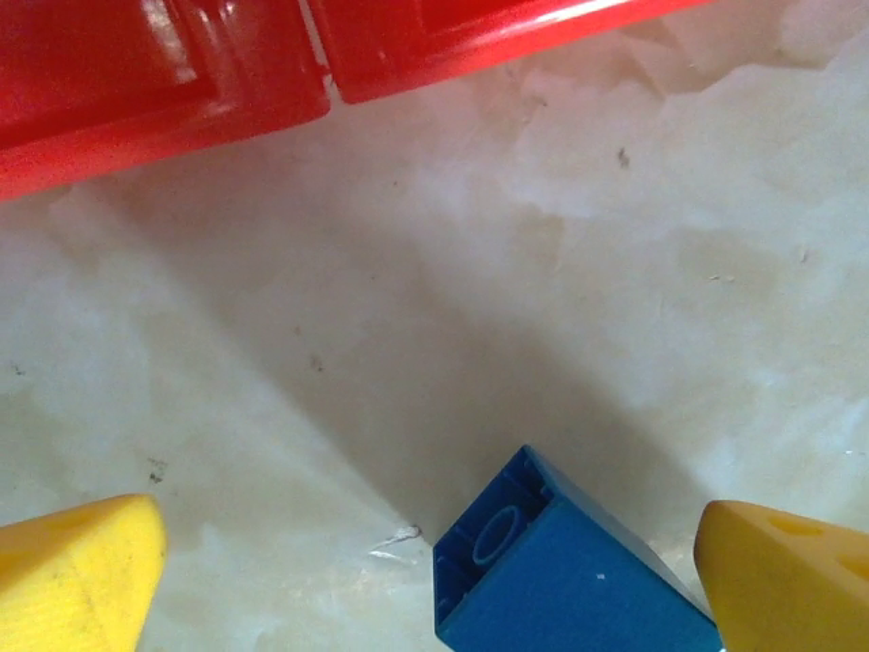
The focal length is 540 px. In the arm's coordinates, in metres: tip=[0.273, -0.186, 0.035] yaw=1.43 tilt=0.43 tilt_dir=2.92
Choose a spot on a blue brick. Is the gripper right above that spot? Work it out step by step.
Blue brick: pixel (564, 576)
Spot straight below the gripper: (425, 483)
Gap right in the image: about 0.022 m
Gap up in the image: about -0.006 m
Image right, in the arm's axes = (cos(yaw), sin(yaw)) = (cos(1.43), sin(1.43)) = (0.140, 0.990)
Image up, in the arm's axes = (-sin(yaw), cos(yaw)) = (-0.990, 0.140)
Move = gap right * image right + gap up * image up = 0.022 * (0.140, 0.990) + (-0.006) * (-0.990, 0.140) = (0.009, 0.021) m
New position = tip + move = (0.273, -0.186) + (0.009, 0.021) = (0.282, -0.165) m
Length of the move = sqrt(0.009^2 + 0.021^2) = 0.023 m
Lined up (within 0.02 m)? 0.023 >= 0.02, so no
